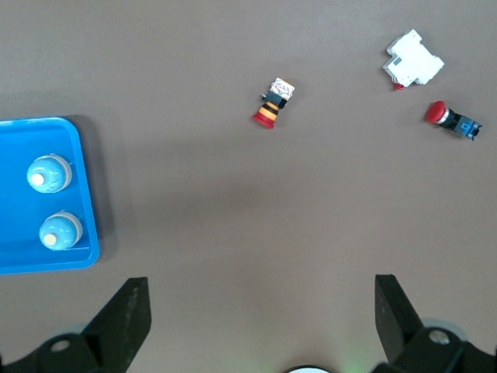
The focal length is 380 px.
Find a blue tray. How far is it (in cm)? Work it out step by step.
Position in the image: (9, 211)
Opposite edges: (23, 119), (35, 272)
Size in pixels = √((35 - 23)² + (272 - 119)²) = 153 px
Real size ≈ 26.6 cm
Distance = focal length × real size / size in pixels = 380 × 26.6 / 153 = 66.1 cm
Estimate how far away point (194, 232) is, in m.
0.670
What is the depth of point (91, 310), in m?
0.700
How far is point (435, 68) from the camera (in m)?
0.583
